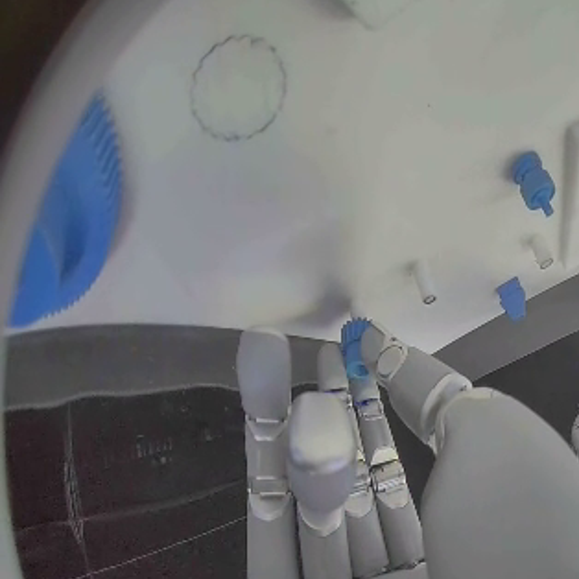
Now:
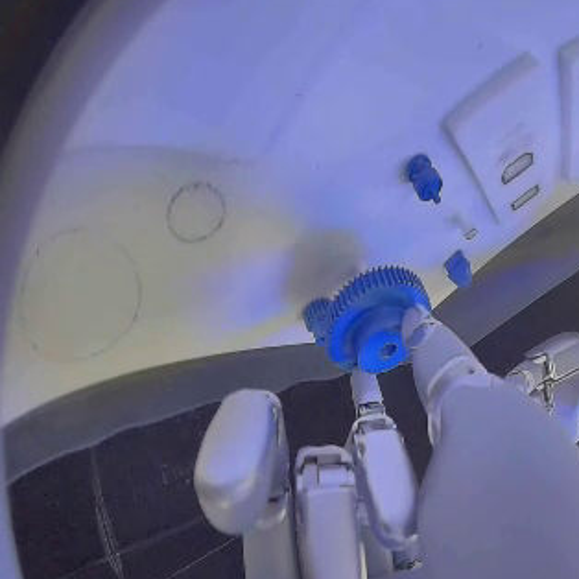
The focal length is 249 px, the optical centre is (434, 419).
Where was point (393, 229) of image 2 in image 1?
[471, 230]
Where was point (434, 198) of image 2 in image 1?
[544, 208]
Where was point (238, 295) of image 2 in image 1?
[266, 250]
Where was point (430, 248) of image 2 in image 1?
[494, 266]
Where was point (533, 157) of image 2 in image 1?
out of view
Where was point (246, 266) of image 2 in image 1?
[289, 208]
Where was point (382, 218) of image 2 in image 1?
[467, 212]
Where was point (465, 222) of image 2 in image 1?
[542, 248]
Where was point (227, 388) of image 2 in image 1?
[224, 372]
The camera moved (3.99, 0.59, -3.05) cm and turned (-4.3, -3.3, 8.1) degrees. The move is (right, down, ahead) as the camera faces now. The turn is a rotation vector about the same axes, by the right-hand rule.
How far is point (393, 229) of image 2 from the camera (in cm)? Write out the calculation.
In image 1: (471, 230)
Lens distortion: too large to triangulate
Depth ≈ 13.9 cm
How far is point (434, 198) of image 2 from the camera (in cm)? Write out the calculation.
In image 1: (544, 208)
Lens distortion: too large to triangulate
Depth ≈ 10.6 cm
